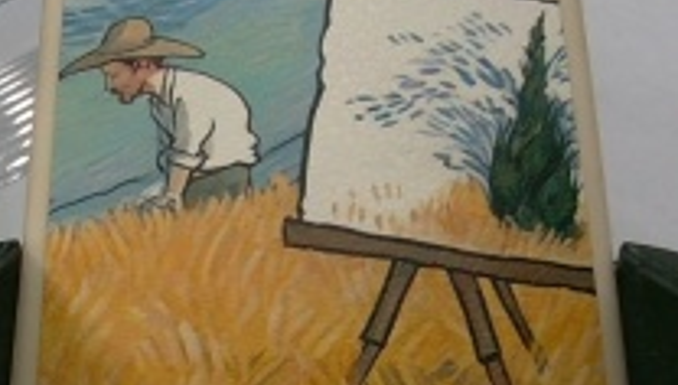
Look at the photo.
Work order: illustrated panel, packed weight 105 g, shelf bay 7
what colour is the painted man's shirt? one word White
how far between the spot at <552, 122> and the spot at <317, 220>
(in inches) Roughly 1.3 in.
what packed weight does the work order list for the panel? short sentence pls The listed packed weight is 105 g.
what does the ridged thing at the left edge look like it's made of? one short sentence It looks like clear plastic.
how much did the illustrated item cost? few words Can't tell from the photo
